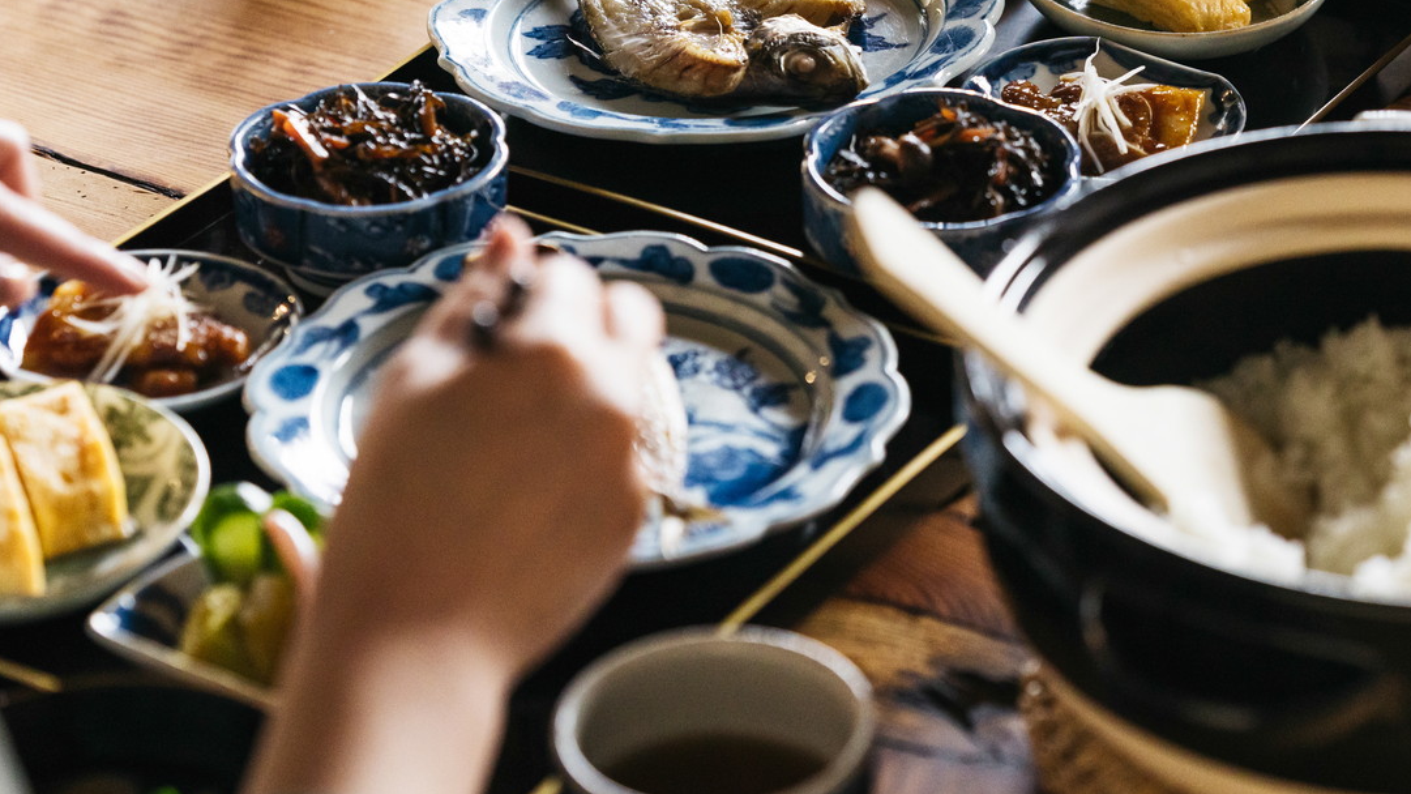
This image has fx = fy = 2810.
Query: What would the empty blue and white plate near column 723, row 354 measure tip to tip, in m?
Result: 0.200
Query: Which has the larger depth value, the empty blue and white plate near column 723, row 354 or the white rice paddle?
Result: empty blue and white plate
